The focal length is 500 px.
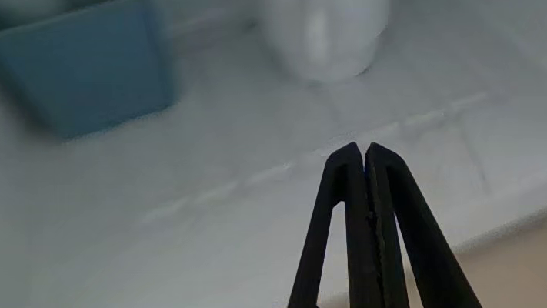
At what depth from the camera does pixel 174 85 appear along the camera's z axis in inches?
12.96

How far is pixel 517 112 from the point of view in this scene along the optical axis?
27.7 centimetres

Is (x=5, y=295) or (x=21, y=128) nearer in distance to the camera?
(x=5, y=295)

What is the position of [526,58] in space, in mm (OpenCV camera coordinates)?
(153, -58, 294)

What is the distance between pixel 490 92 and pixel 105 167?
229mm

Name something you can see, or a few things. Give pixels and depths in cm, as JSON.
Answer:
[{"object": "blue box", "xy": [75, 64], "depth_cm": 28.2}]

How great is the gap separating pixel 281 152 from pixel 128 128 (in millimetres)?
102

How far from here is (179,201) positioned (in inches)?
10.95

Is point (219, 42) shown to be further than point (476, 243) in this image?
Yes

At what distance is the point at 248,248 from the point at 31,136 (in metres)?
0.16

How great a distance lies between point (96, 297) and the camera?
247mm

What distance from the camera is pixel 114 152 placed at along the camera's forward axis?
312 mm

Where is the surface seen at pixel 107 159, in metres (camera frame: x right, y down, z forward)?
(-0.097, 0.004, 0.309)

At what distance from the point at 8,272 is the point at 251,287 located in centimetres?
11.1

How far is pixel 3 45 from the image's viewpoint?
262mm

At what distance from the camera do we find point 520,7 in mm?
286

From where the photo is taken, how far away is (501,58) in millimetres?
303

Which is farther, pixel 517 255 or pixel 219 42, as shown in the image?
pixel 219 42
